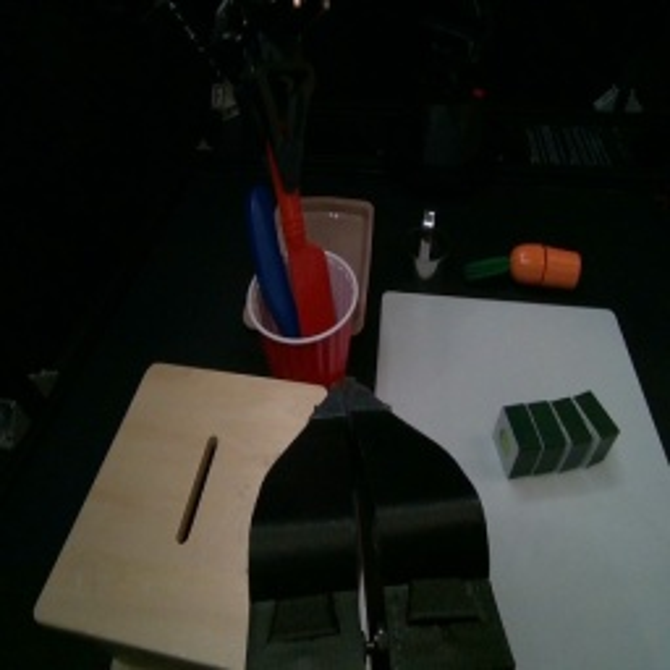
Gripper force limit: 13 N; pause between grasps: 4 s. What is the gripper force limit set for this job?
13 N
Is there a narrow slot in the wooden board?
Yes, there is.
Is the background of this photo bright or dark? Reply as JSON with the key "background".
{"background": "dark"}
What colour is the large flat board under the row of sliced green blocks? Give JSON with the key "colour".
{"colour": "white"}
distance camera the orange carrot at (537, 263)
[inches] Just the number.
18.8
